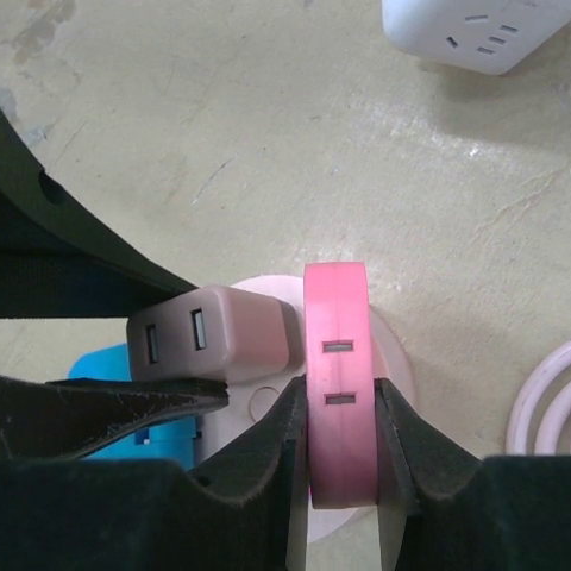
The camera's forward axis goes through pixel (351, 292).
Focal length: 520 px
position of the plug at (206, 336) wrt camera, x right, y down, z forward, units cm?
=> [-4.2, 1.3, 15.1]
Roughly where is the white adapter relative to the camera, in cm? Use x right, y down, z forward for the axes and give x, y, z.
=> [4.3, -8.9, 17.7]
